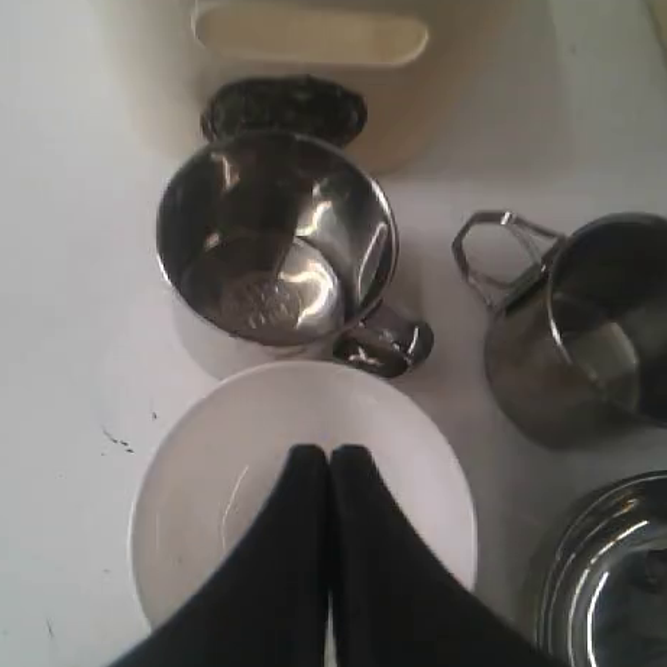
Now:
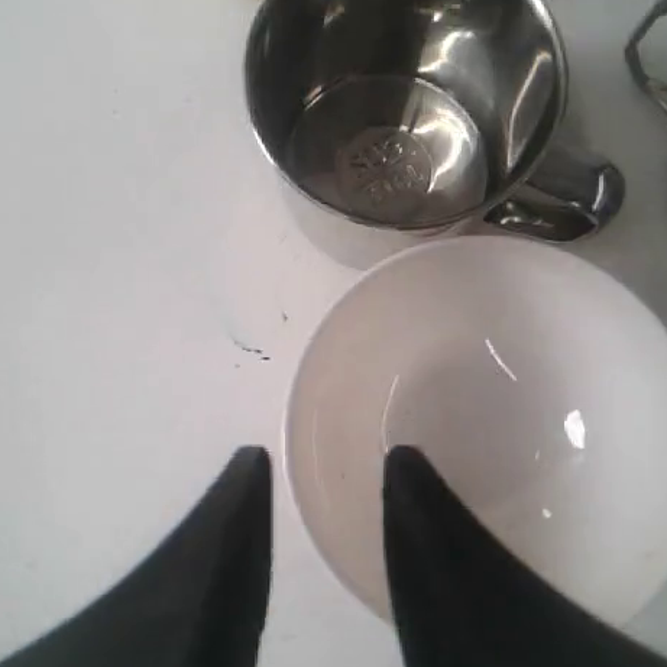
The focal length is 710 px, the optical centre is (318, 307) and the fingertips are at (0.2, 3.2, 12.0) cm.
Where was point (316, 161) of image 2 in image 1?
[205, 289]
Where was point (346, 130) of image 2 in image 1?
[233, 271]
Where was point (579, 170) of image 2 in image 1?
[402, 322]
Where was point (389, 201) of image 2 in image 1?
[261, 329]
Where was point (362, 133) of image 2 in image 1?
[247, 274]
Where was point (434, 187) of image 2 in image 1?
[301, 324]
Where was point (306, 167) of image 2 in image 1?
[196, 292]
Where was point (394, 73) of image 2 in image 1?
[278, 233]
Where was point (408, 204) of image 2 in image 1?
[276, 334]
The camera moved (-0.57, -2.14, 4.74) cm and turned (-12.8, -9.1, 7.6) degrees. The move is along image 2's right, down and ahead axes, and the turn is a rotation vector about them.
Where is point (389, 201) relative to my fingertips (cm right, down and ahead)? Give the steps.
In image 1: (261, 329)
Lens distortion: small
With the camera's turn undone = (261, 329) rotated by (12.8, 9.1, -7.6) degrees = (367, 169)
Shift in y = 169 - 201 = -32 px
Pixels from centre = 169 - 307 = -138 px
Depth = (focal length × move down - pixels from centre × move ahead) / shift = (710 × (-2.14) - (-138) × 4.74) / (-32) = (-1519.4 - (-654.12)) / (-32) = -865.28 / (-32) = 27.0 cm
Right of the camera = (x - centre x) × depth / focal length = (389 - 318) × 27.0 / 710 = 2.7 cm
Down from the camera = (y - centre y) × depth / focal length = (201 - 307) × 27.0 / 710 = -4.0 cm
Offset = (right, down, depth) - fingertips = (2.7, -4.0, 27.0) - (0.2, 3.2, 12.0) = (2.5, -7.2, 15.0) cm
Between the fingers? no
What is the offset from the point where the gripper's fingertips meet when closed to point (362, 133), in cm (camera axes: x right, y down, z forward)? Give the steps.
In image 1: (247, 274)
Lens distortion: small, but the parallax is too slight for a reliable depth
Depth ≈ 27.3 cm
Right of the camera = (x - centre x) × depth / focal length = (362 - 318) × 27.3 / 710 = 1.7 cm
Down from the camera = (y - centre y) × depth / focal length = (133 - 307) × 27.3 / 710 = -6.7 cm
Offset = (right, down, depth) - fingertips = (1.7, -6.7, 27.3) - (0.2, 3.2, 12.0) = (1.5, -9.9, 15.3) cm
Between the fingers? no
